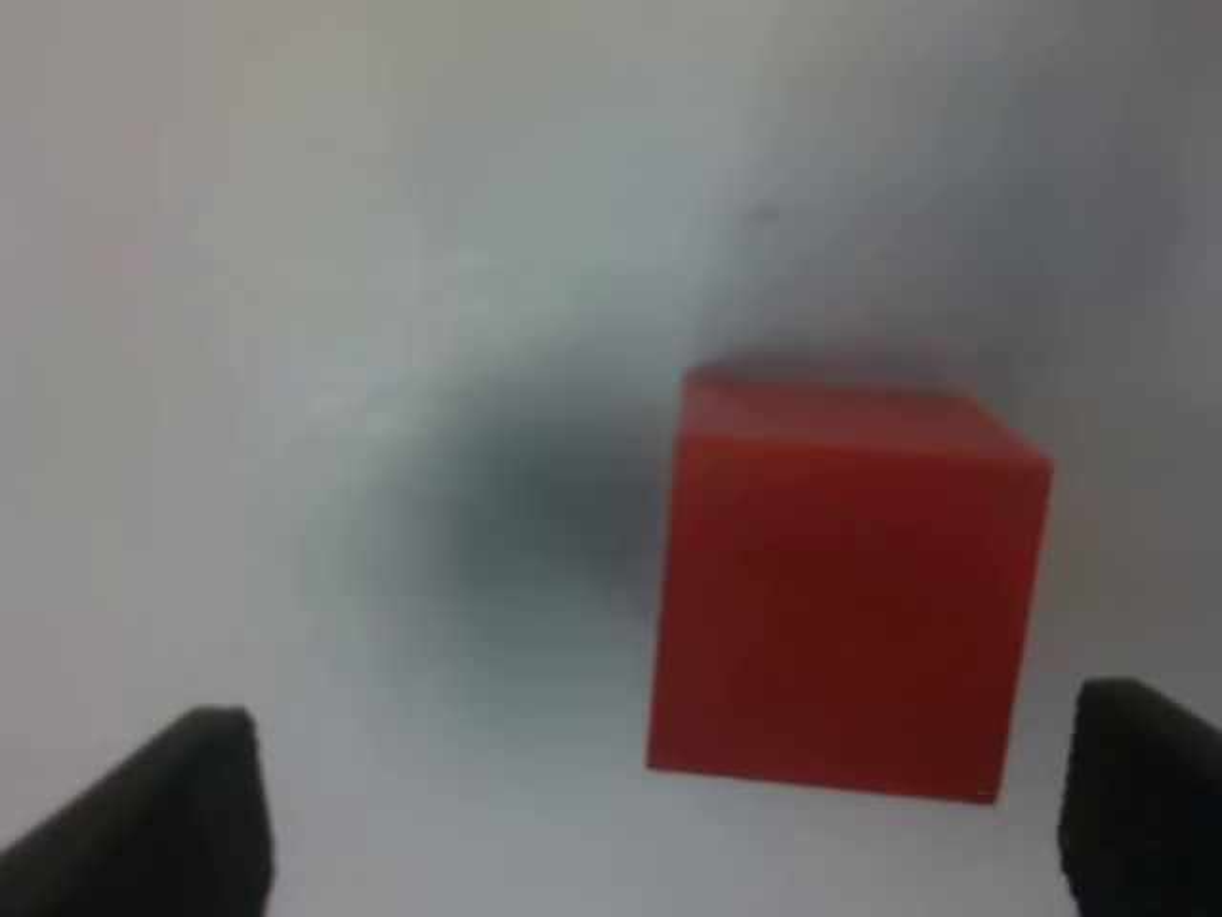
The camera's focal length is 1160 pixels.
depth from camera for the red block at pixel (854,530) 12.5 cm
The red block at pixel (854,530) less wide than 2 cm? Reply YES or NO. NO
